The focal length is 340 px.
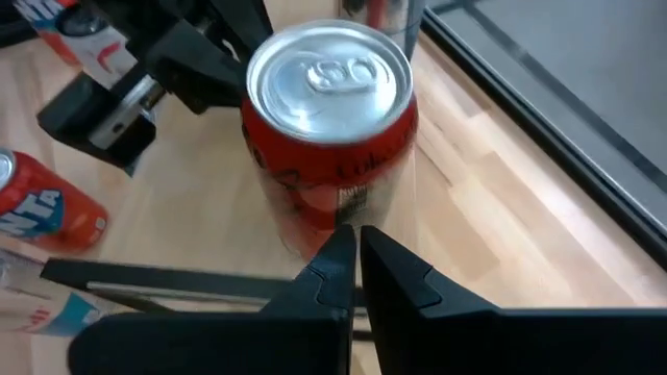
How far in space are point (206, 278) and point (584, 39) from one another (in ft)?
7.403

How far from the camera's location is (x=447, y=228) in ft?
1.208

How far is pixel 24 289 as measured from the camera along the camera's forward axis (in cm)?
23.7

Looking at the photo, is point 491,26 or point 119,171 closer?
point 119,171

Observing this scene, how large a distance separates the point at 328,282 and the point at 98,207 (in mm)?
384

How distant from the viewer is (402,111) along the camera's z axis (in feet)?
0.344

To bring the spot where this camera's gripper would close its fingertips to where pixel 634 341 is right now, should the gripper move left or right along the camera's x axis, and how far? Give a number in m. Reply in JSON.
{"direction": "right", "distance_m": 0.021}

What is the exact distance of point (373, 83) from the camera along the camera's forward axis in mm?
108

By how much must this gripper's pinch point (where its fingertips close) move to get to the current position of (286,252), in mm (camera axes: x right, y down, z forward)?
(-39, 23, 99)

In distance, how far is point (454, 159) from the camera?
41.0 centimetres

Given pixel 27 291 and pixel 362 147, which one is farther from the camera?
pixel 27 291

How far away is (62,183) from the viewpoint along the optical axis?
0.310m

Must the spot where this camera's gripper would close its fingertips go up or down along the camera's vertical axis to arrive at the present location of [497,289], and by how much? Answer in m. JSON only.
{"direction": "down", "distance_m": 0.086}

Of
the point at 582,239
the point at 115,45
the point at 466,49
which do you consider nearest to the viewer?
the point at 115,45

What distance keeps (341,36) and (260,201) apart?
13.4 centimetres

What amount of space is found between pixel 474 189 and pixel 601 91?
168.3 centimetres

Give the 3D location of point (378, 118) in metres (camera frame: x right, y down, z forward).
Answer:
(0.014, -0.020, 0.102)

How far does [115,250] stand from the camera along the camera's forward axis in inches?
8.27

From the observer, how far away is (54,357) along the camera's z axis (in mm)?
312

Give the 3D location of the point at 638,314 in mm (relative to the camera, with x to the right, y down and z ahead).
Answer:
(32, 13, 35)

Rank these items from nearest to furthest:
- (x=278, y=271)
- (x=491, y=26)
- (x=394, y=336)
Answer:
1. (x=394, y=336)
2. (x=278, y=271)
3. (x=491, y=26)

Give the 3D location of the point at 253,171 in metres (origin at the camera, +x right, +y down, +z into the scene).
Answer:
(-0.054, -0.009, 0.236)

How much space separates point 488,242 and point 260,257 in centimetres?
26.1

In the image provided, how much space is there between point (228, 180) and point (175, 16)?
10.4 cm

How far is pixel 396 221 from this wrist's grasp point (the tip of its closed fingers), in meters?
0.115

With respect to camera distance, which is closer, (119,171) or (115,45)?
(115,45)

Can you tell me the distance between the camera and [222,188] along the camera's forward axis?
0.230 metres
